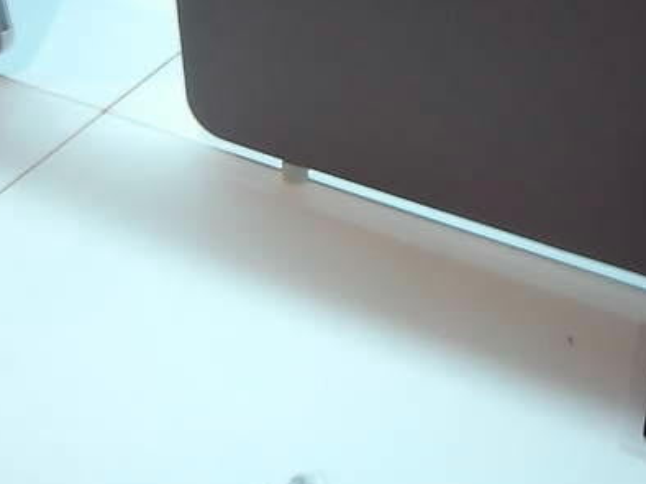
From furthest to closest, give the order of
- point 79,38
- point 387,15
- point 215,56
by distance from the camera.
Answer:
point 79,38, point 215,56, point 387,15

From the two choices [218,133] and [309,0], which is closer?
[309,0]

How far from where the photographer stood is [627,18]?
0.44m

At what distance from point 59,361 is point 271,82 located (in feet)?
0.84

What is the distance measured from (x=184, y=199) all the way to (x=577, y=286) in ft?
1.08

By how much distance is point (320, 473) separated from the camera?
1.490 ft

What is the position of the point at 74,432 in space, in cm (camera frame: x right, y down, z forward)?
(-15.2, 11.6, 46.8)

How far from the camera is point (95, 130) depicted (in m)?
0.70

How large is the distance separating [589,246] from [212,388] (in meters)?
0.30

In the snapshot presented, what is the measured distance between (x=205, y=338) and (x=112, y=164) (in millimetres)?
217

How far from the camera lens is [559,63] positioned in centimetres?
47.3

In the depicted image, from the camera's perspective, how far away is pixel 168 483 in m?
0.45

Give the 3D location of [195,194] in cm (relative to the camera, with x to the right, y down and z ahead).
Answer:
(-10.8, -4.1, 63.9)

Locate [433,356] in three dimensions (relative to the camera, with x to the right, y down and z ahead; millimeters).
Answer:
(78, 80, 522)

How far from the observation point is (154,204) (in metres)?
0.63

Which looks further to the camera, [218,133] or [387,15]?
[218,133]

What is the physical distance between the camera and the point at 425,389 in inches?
19.77

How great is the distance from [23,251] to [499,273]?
1.204ft

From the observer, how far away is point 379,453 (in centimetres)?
46.5

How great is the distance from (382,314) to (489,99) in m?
0.17

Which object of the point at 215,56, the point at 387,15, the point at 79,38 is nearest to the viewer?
the point at 387,15

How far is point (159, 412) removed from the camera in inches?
18.92

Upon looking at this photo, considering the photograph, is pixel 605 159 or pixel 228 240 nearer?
pixel 605 159
